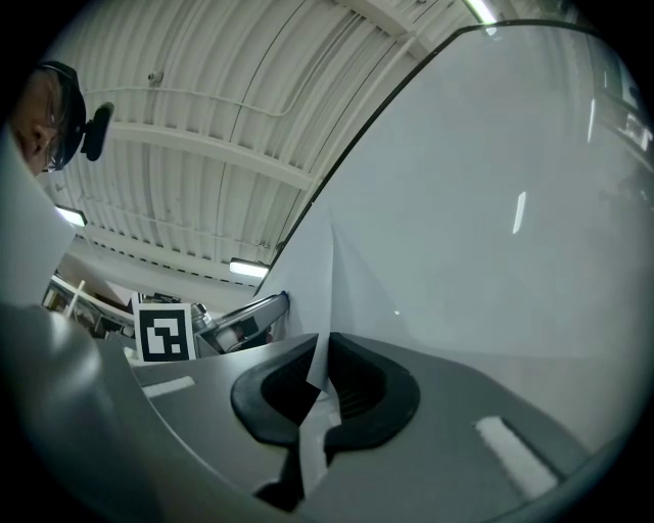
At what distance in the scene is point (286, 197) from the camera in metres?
1.459

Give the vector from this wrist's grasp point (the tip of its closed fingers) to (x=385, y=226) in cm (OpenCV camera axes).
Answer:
(5.6, -8.0, 1.6)

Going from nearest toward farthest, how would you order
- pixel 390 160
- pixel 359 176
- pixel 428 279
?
pixel 428 279, pixel 390 160, pixel 359 176

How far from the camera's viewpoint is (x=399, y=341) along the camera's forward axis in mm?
82

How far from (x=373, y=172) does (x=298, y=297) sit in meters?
0.173

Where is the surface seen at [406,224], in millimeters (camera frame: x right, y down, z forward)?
(57, -25, 102)

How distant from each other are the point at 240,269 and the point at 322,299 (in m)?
1.595

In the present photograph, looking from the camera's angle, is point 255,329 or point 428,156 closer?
point 428,156

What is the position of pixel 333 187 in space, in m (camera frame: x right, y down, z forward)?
(0.010, -0.103, 0.209)

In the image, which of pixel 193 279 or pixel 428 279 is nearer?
pixel 428 279

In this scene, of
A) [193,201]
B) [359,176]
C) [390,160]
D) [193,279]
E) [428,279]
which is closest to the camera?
[428,279]

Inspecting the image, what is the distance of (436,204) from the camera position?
8.5 centimetres

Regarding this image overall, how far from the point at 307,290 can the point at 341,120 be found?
1427mm

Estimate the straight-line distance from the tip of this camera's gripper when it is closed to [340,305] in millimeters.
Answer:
36

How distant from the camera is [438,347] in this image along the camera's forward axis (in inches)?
2.46

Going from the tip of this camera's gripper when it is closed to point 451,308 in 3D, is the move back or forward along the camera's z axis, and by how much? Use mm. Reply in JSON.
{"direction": "back", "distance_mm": 42}

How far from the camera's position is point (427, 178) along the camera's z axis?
0.094m

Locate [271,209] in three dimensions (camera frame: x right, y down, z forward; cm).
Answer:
(-58.1, -51.7, 152.9)

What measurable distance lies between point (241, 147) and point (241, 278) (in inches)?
74.60

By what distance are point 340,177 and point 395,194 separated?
4.35 inches

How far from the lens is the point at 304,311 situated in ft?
0.569

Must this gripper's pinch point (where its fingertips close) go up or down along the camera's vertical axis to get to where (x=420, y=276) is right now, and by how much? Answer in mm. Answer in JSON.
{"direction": "up", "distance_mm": 43}

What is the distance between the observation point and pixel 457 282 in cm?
6.5

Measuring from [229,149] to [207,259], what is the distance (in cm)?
159.5

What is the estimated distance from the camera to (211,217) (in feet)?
4.680

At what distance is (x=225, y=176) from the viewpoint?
3.821 ft
